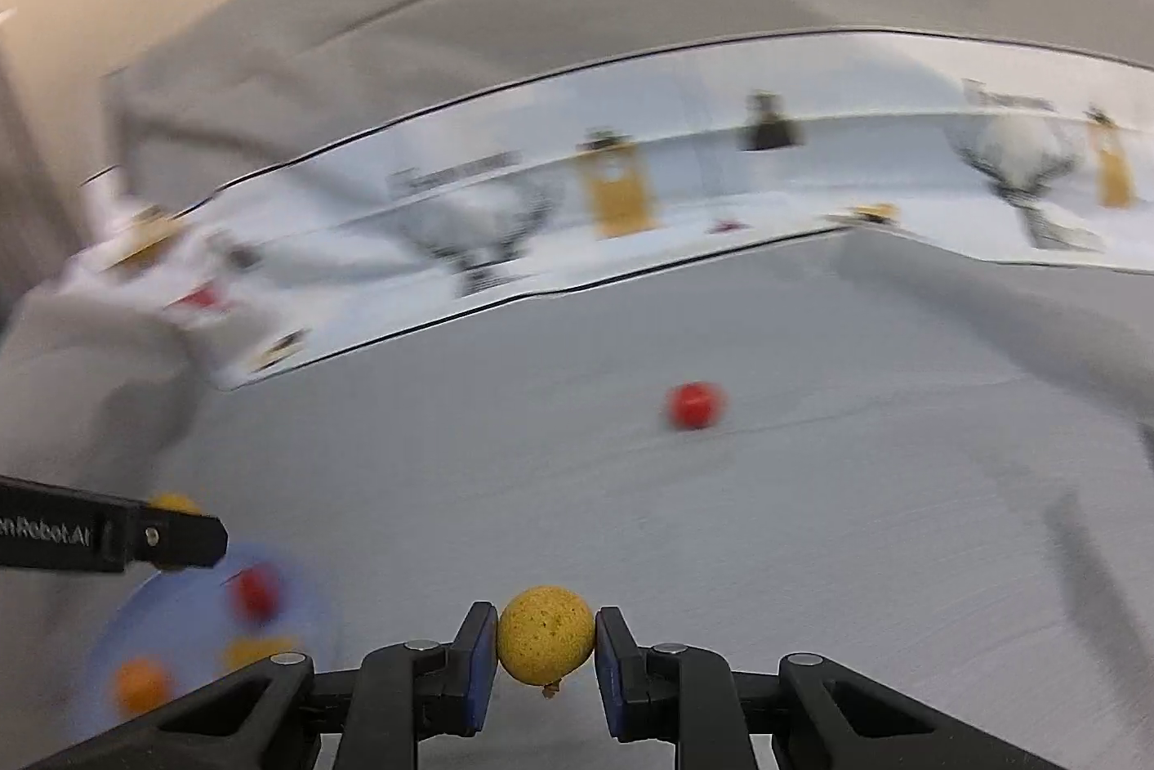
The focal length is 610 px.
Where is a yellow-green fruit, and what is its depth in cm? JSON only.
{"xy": [545, 627], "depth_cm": 13.0}
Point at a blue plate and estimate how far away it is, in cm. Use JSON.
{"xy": [178, 620], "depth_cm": 34.6}
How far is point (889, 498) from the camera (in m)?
0.308
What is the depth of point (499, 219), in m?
0.597
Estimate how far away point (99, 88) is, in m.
0.508
